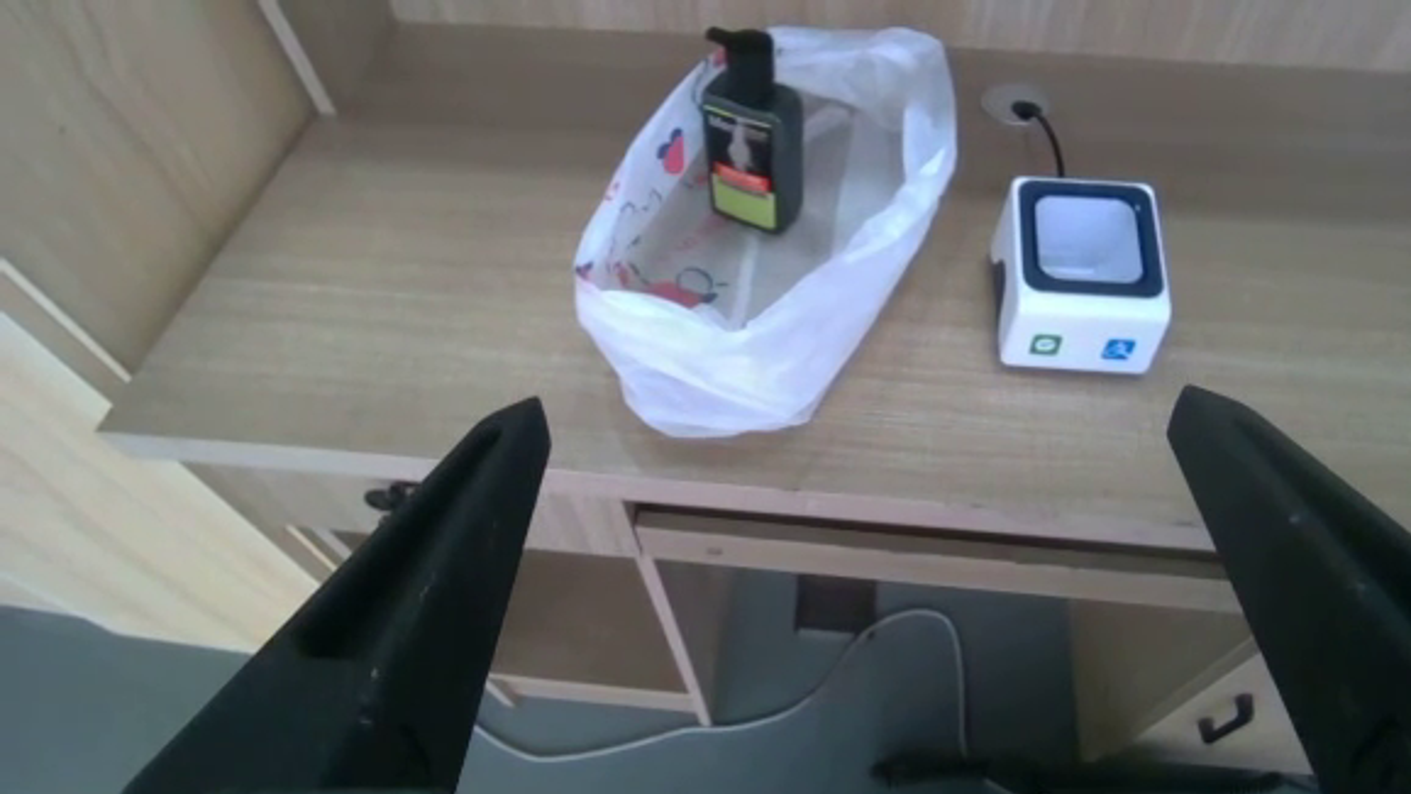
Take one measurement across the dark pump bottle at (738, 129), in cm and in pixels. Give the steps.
Actual span: about 6.6 cm
Opposite edges: (704, 129), (801, 129)
Span in pixels = 801 - 704 = 97 px
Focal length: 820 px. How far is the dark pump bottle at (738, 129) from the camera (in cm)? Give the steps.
Depth = focal length * actual span / span in pixels = 820 * 6.6 / 97 = 55.8 cm
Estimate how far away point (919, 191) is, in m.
0.55
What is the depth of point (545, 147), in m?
0.66
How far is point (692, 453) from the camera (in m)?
0.50
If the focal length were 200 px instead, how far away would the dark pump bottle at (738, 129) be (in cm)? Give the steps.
Depth = focal length * actual span / span in pixels = 200 * 6.6 / 97 = 13.6 cm
